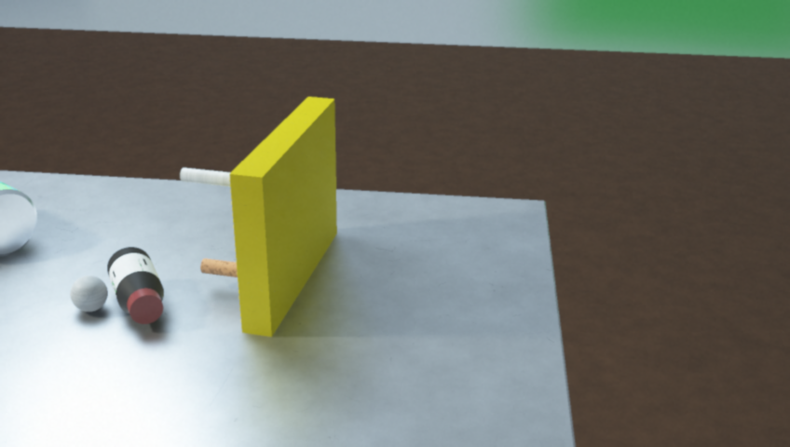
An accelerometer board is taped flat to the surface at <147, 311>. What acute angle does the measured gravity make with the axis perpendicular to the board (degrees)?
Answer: 90
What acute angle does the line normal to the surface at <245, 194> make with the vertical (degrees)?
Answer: 90
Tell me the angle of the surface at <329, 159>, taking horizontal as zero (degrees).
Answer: 90
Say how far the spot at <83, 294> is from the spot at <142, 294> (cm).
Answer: 6
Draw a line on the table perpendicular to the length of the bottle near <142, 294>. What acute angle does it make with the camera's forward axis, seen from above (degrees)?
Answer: 65
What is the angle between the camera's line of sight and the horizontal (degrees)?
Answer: 26
